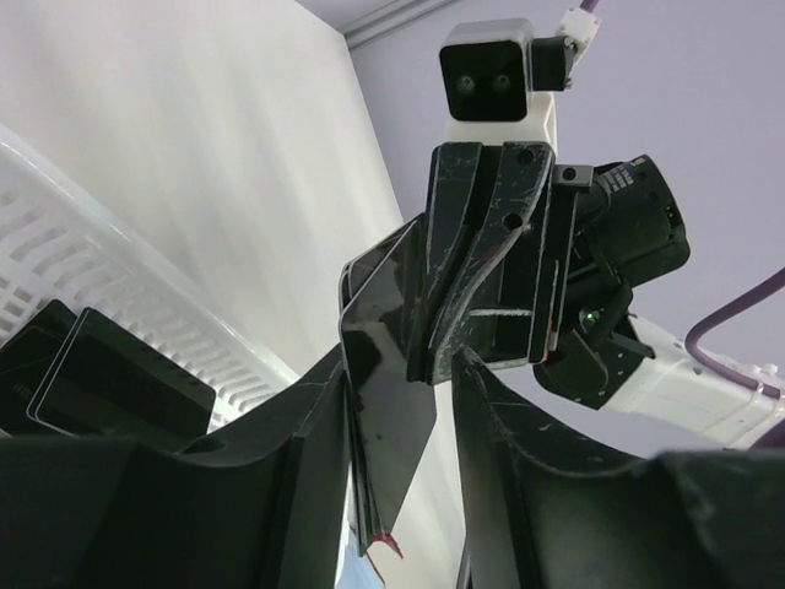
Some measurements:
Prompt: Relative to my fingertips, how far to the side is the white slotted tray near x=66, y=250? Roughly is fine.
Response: Left by 14cm

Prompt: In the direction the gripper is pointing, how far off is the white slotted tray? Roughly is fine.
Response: 6cm

